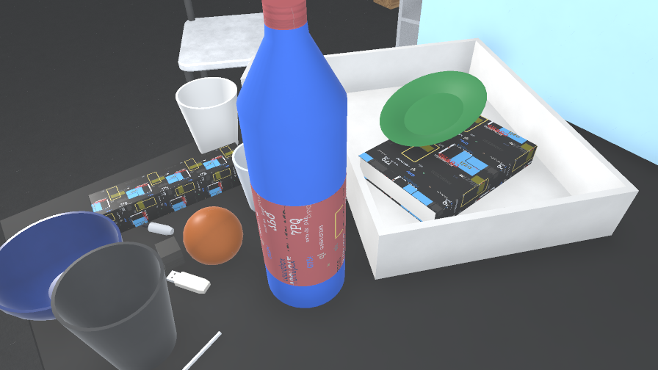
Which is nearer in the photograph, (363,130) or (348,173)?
(348,173)

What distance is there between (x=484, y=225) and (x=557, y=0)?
1.308ft

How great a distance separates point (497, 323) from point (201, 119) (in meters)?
0.45

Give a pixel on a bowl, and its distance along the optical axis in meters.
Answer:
(48,259), 0.520 meters

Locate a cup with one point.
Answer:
[114, 297]

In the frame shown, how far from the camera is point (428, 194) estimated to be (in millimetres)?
560

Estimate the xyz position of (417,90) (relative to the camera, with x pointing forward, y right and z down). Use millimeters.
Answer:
(689, 135, -144)

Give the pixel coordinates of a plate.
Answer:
(432,109)

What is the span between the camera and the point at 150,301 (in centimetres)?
37.3

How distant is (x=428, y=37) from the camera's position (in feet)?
2.93

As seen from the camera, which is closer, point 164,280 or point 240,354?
point 164,280

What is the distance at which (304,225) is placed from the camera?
395 millimetres

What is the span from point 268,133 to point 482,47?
56.4 centimetres

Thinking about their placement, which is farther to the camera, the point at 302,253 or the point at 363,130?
the point at 363,130

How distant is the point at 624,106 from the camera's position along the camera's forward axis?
65.0cm

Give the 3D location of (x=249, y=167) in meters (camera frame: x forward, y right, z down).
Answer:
(0.380, -0.067, -0.015)

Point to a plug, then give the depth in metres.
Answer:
(189, 282), 0.502 metres

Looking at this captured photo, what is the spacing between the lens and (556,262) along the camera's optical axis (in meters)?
0.52

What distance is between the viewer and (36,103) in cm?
227.9

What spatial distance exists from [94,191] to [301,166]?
0.41 m

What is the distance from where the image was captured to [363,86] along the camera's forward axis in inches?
31.38
